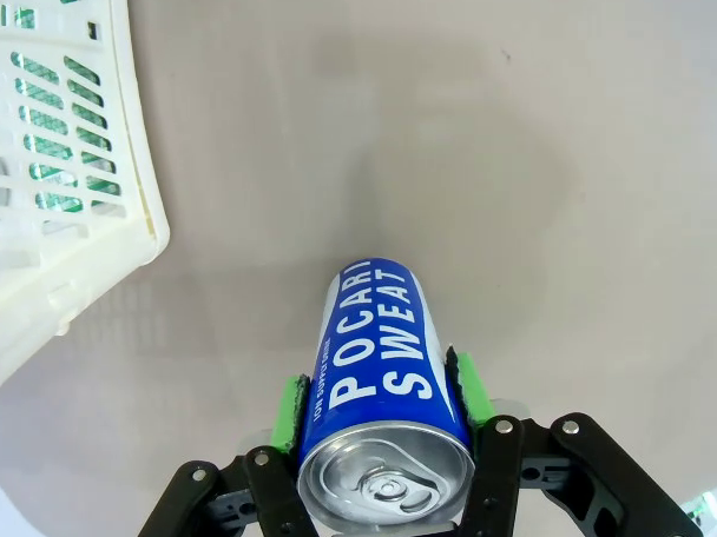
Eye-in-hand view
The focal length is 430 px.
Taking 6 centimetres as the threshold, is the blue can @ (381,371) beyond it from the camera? yes
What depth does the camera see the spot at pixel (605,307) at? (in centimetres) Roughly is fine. Its depth is about 23 centimetres.
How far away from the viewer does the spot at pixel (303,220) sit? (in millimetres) Somewhere near 220 millimetres.
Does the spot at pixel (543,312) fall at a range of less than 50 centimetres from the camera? yes
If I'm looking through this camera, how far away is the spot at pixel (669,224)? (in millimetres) It's roughly 211 millimetres from the lens.
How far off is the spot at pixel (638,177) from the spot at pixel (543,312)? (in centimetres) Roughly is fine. ~10 centimetres
